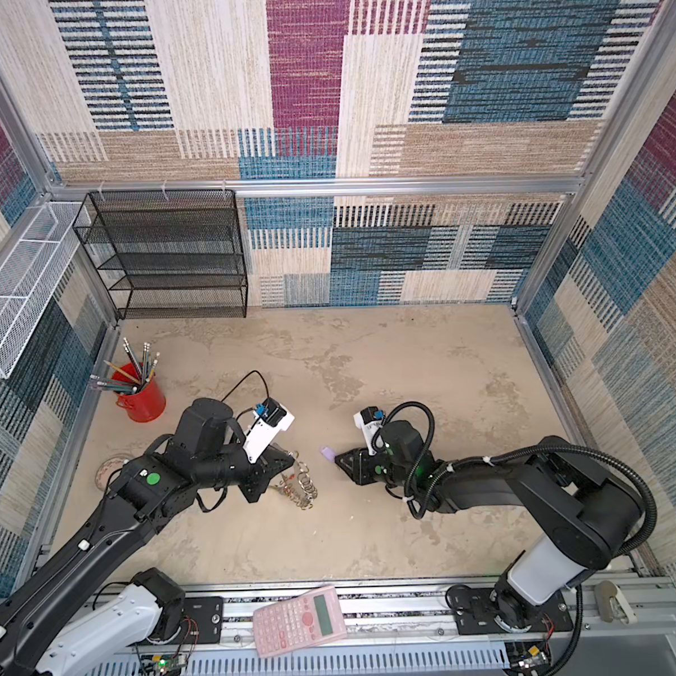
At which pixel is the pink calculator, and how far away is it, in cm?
(314, 618), 74.0 cm
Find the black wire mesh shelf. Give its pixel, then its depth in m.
(180, 253), 1.115 m
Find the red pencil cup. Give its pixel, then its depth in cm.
(141, 395), 92.4 cm
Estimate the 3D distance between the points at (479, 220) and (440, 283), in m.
0.21
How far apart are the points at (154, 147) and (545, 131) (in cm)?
81.8
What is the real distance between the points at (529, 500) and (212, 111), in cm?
85.4
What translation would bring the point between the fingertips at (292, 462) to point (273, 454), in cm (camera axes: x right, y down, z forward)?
-2.8, -2.8, -6.1
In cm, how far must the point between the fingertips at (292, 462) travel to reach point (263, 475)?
11.0
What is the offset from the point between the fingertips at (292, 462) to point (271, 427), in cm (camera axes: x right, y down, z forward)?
-2.9, -7.5, -9.0
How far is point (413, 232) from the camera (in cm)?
109.0
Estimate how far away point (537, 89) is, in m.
0.82
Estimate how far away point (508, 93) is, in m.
0.83
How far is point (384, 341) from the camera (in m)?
1.17
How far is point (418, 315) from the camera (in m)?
1.21
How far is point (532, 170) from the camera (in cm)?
95.7
